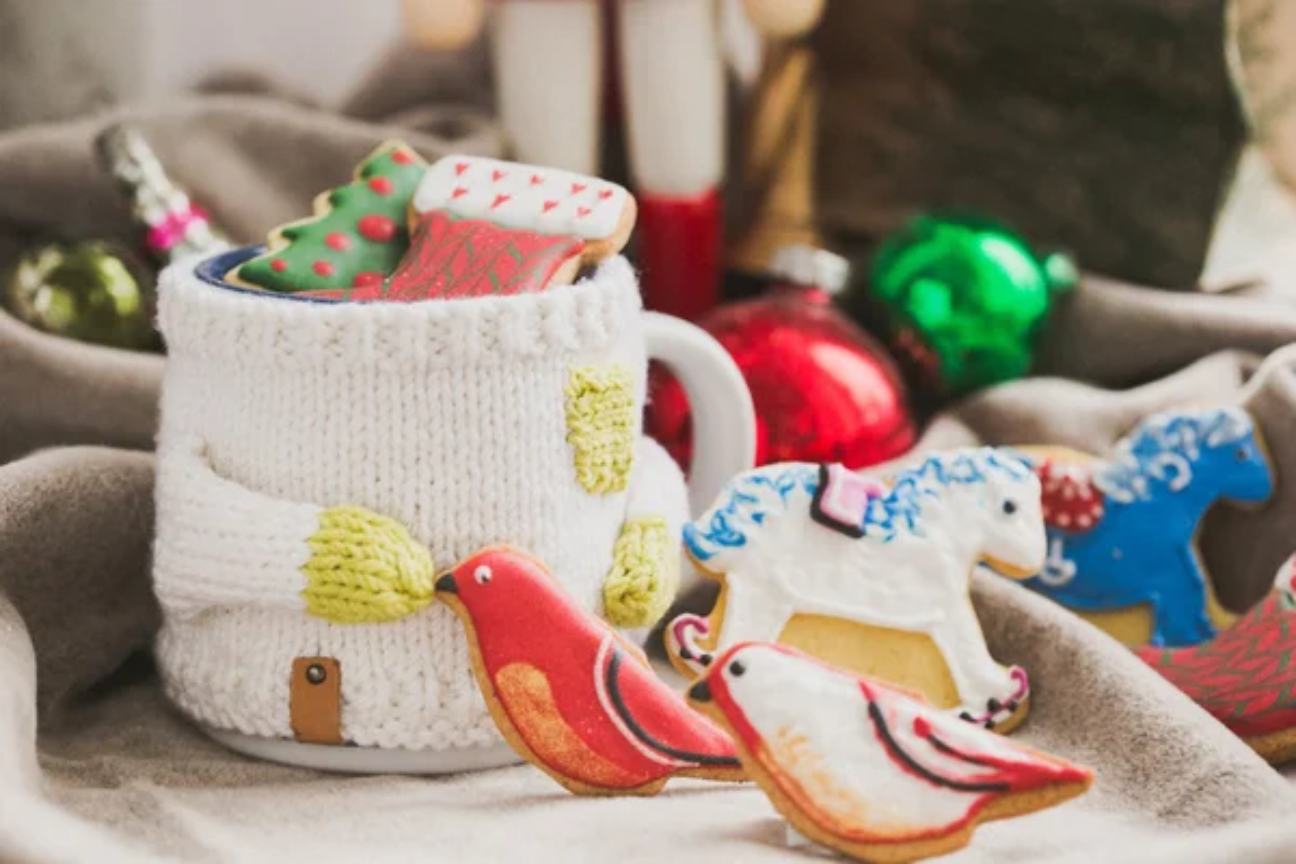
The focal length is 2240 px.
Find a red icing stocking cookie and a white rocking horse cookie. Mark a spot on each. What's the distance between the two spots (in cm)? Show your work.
Red icing stocking cookie: at (502, 230), depth ~ 47.4 cm
White rocking horse cookie: at (873, 573), depth ~ 47.5 cm
Gap in the image plane ~ 10.7 cm
Depth gap = 47.5 - 47.4 = 0.1 cm
Straight-line distance = sqrt(gap in the image plane**2 + depth gap**2) = sqrt(10.7**2 + 0.1**2) = 10.7 cm
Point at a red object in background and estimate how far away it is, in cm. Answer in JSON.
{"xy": [800, 374], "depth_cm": 58.2}
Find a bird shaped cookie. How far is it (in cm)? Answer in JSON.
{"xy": [575, 685], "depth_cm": 43.6}
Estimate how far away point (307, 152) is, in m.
0.644
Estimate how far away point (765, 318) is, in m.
0.598
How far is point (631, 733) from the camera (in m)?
0.435
